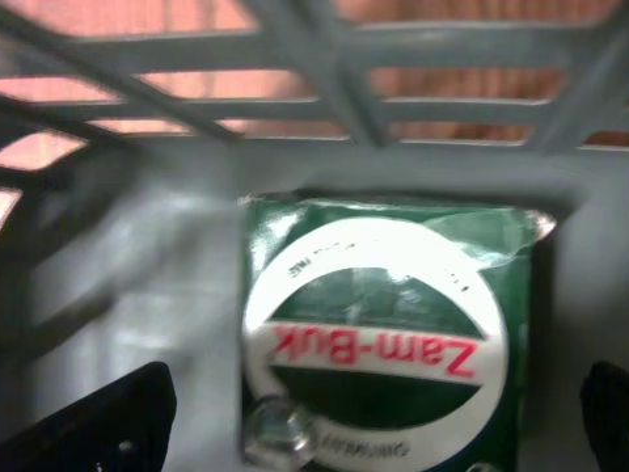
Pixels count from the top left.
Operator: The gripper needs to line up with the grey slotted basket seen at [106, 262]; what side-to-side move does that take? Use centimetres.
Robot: About 7.8 centimetres left.
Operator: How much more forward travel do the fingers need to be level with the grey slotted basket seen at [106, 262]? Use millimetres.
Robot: Roughly 38 millimetres ahead of the tips.
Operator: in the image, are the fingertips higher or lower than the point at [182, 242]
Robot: In the image, the fingertips appear lower than the point at [182, 242].
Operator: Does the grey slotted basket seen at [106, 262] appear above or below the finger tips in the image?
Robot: In the image, the grey slotted basket seen at [106, 262] is above the finger tips.
